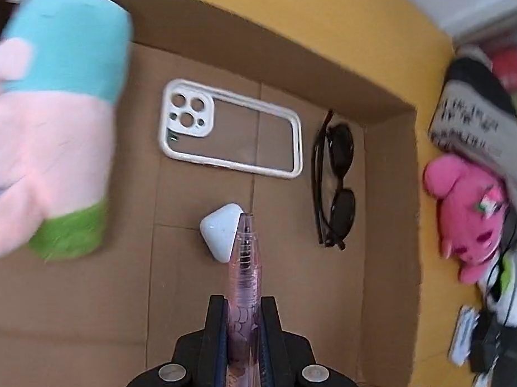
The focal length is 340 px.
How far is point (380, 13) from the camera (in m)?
0.546
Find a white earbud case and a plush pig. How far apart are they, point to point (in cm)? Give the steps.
White earbud case: at (218, 228), depth ≈ 28.3 cm
Plush pig: at (48, 122), depth ≈ 16.1 cm
Gap across the image ≈ 10.6 cm
Depth gap = 28.3 − 16.1 = 12.2 cm
Straight-line distance = √(gap across the image² + depth gap²) = √(10.6² + 12.2²) = 16.2 cm
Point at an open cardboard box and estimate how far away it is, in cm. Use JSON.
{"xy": [389, 256], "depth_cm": 36.5}
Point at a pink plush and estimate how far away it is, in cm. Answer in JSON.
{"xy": [469, 211], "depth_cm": 44.2}
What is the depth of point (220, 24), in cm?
26.2
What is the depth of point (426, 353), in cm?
45.9
